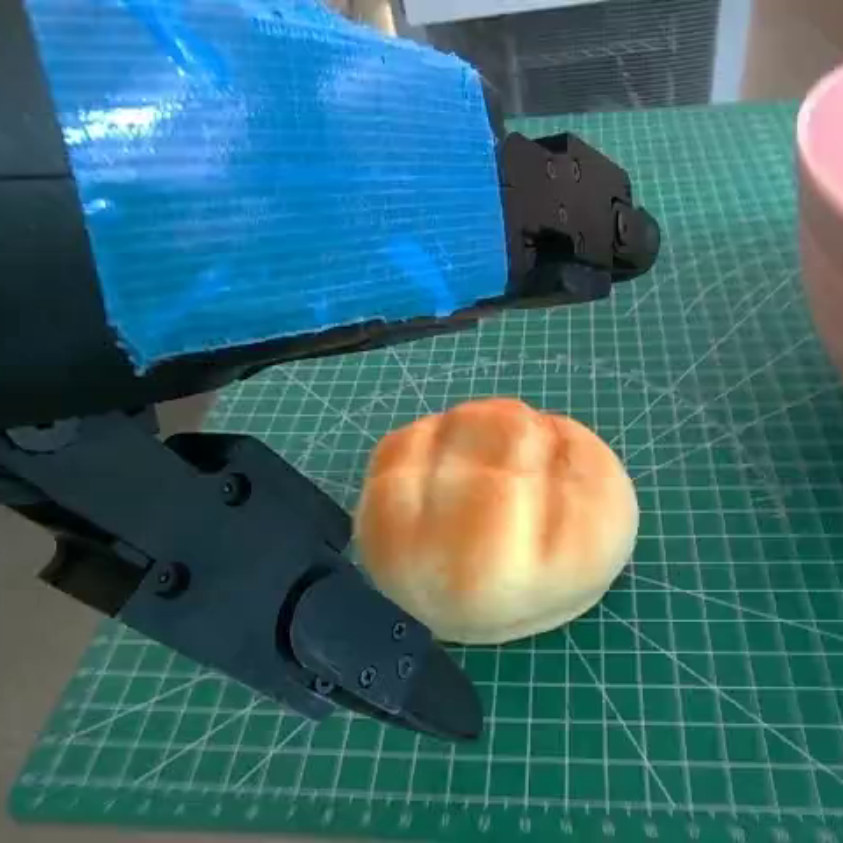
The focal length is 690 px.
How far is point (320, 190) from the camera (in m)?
0.07
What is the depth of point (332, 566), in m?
0.09
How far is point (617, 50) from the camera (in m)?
1.24
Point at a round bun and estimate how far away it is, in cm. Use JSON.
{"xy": [496, 518], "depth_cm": 16.8}
